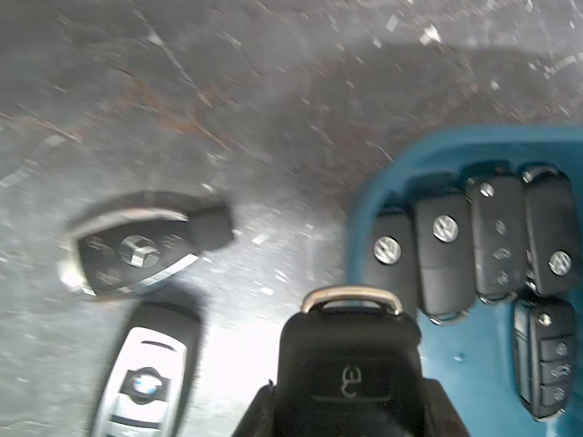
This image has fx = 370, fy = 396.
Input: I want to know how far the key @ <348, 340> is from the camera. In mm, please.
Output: 79 millimetres.
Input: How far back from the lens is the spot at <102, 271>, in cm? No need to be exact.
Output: 18 centimetres.
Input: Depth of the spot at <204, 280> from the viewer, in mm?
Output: 199 millimetres.
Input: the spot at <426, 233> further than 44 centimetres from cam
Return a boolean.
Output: False
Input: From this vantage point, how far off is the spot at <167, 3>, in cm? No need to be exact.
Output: 18 centimetres.
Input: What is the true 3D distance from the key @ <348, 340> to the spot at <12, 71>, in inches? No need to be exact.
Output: 7 inches.
